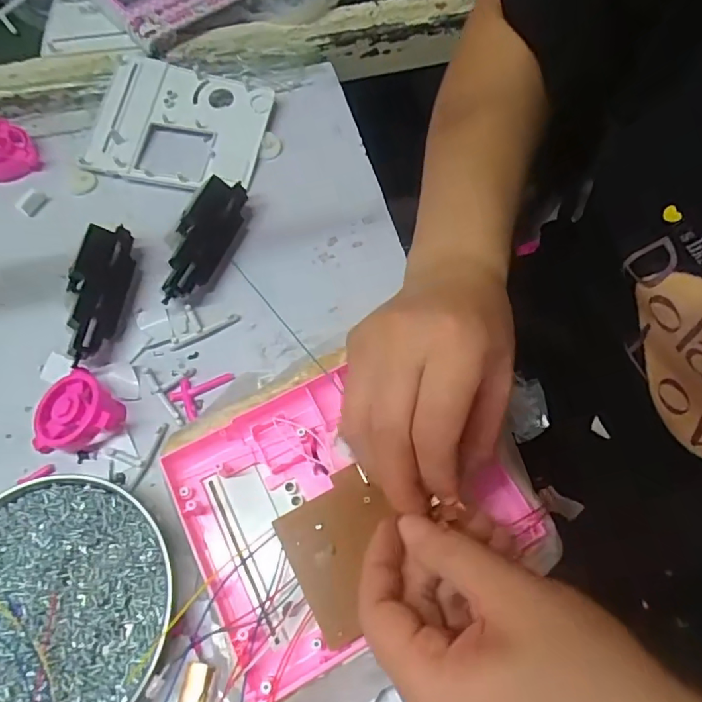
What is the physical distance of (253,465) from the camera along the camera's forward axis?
299mm

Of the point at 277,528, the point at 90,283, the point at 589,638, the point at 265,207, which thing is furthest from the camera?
the point at 265,207

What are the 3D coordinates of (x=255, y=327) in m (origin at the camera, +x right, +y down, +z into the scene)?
(-0.067, -0.017, 0.371)

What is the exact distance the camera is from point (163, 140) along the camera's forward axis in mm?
444

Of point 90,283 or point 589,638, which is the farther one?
point 90,283

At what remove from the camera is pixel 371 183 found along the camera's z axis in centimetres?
43.1

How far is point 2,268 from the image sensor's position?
39.5cm

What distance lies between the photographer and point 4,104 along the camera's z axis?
1.485 ft

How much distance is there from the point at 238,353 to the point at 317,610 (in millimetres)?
174

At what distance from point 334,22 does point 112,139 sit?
0.760ft

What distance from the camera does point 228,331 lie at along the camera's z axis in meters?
0.370

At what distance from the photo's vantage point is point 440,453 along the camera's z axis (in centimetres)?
22.3

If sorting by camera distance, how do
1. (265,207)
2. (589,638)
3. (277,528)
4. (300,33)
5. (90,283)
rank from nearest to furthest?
(589,638) < (277,528) < (90,283) < (265,207) < (300,33)

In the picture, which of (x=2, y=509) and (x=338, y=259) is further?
(x=338, y=259)

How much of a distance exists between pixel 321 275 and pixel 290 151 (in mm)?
128

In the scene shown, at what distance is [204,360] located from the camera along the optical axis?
36.0cm

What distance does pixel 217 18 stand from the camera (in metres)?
0.480

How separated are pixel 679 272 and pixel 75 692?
1.147 feet

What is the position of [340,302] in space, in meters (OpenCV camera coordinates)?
(-0.007, -0.035, 0.382)

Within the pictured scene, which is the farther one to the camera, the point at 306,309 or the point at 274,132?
the point at 274,132

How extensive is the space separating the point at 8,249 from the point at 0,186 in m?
0.063

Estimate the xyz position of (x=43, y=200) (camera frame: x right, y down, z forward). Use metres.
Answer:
(-0.243, -0.118, 0.417)

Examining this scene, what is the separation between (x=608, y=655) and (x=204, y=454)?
20.9 cm
